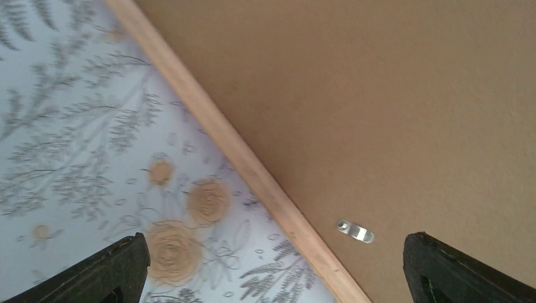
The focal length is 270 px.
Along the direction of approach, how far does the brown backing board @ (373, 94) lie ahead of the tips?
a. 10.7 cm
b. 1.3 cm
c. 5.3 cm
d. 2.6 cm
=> a.
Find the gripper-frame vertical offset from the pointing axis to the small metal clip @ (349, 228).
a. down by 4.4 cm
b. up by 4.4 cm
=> a.
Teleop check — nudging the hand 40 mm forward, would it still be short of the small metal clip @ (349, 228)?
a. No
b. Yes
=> b.
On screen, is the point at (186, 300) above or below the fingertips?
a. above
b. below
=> b.
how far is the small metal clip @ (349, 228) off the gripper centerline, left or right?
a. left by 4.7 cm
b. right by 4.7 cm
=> b.
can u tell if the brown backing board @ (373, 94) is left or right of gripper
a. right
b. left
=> a.
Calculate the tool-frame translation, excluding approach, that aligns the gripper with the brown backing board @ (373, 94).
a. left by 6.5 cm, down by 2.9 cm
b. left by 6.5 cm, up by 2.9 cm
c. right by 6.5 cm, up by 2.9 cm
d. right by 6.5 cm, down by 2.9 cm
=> c.
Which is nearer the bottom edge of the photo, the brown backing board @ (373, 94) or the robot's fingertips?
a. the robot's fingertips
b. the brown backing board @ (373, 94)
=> a.
